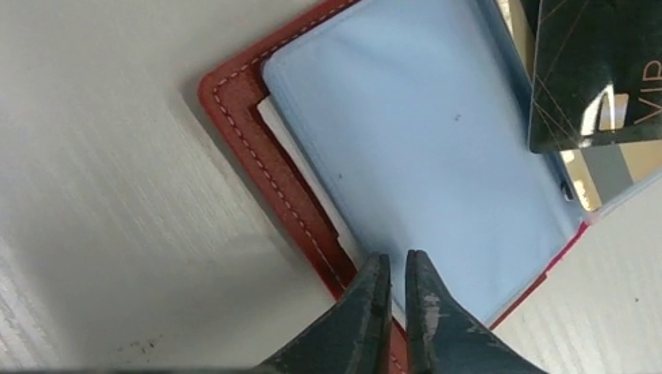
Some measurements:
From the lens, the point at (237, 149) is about 13.5 centimetres away.
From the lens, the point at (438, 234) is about 15.3 centimetres away.
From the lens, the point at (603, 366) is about 19.4 centimetres away.
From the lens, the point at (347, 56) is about 14.1 centimetres away.
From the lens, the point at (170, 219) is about 13.6 centimetres away.
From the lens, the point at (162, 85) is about 13.4 centimetres away.
